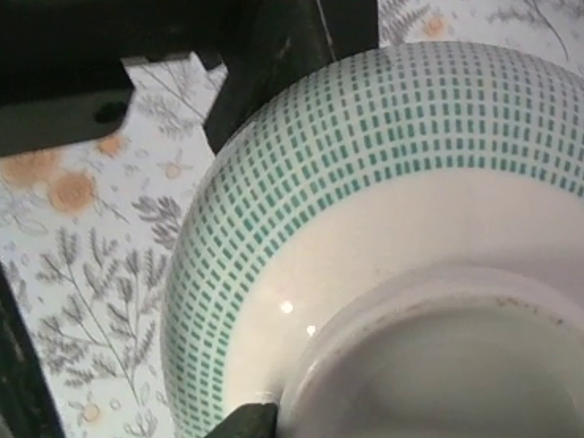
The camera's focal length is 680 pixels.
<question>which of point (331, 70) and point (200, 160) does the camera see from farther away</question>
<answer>point (200, 160)</answer>
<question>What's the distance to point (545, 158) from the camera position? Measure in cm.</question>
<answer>~10 cm</answer>
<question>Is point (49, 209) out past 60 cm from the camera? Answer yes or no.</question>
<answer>no</answer>
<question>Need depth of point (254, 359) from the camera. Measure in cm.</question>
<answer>~10 cm</answer>
